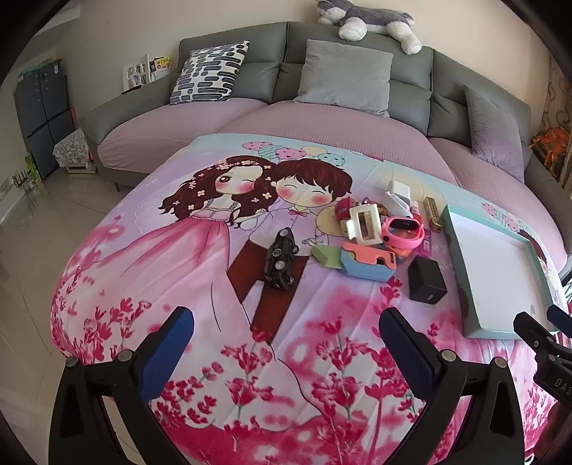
Input: is a 0.06 m opening between the fingers too small for the black toy car? Answer yes or no.
Output: no
Input: Which direction, right or left, would a robot push the printed cartoon cloth @ (279,376) to get it to the pink watch?
Output: right
Input: The black toy car won't move. To reach it, does the printed cartoon cloth @ (279,376) go up or down in the image?
Output: up
Input: The black cube charger stays put; if you carried the black toy car there, would you move it right or left across the image?
Output: right
Input: To get the black cube charger onto the printed cartoon cloth @ (279,376), is the required image direction down or up?
Output: down
Input: quick depth q: does the pink watch need to go farther from the cam or closer to the cam to get to the printed cartoon cloth @ (279,376)?
Output: closer
Input: To reach the printed cartoon cloth @ (279,376), which vertical direction in the picture must the pink watch travel?
Output: down
